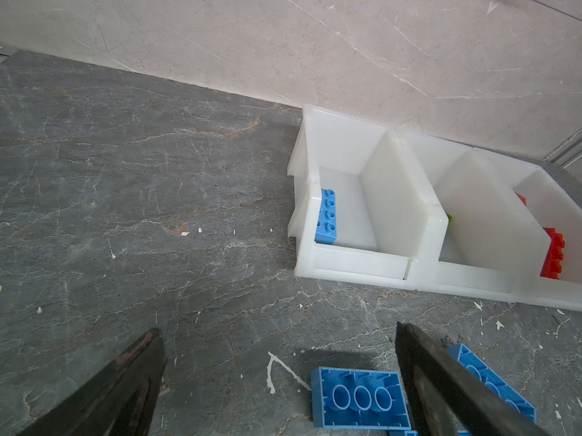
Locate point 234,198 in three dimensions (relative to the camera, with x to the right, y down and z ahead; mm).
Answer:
(-64, -21, 274)

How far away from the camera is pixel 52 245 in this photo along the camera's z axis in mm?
197

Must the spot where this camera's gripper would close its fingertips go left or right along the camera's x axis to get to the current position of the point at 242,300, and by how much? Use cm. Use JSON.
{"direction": "left", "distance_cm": 3.9}

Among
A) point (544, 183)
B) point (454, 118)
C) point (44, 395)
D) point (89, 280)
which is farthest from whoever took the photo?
point (454, 118)

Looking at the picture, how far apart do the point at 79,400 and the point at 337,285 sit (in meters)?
0.211

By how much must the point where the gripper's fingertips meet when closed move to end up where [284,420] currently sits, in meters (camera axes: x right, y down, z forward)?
(-0.001, 0.085, 0.081)

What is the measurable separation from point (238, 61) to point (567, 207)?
0.505 meters

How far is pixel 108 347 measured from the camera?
171 mm

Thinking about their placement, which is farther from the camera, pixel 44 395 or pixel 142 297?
pixel 142 297

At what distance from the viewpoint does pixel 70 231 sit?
8.15 inches

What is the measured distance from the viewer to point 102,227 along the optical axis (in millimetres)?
216

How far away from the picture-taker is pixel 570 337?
29.4cm

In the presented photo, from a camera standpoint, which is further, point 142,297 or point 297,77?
point 297,77

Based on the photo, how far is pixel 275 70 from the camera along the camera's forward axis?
1.371ft

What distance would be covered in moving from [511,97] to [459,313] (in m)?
0.495

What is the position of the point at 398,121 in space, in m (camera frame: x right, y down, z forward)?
(0.230, -0.194, 0.523)

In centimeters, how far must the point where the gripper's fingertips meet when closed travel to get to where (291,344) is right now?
12.0

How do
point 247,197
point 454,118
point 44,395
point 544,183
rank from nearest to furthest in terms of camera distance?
1. point 44,395
2. point 247,197
3. point 544,183
4. point 454,118

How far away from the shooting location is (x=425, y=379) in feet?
0.276

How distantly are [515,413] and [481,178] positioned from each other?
1.036 ft

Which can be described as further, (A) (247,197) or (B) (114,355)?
(A) (247,197)

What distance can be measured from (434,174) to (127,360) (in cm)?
39.3

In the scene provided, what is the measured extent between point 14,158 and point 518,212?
1.690ft

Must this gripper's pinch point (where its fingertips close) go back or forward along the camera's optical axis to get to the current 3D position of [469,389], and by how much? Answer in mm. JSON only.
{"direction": "back", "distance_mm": 30}

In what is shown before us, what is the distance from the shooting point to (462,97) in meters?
0.498

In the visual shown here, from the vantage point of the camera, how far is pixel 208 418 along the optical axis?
0.166m

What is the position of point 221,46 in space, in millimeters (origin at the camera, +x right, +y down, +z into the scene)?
(-113, -260, 382)
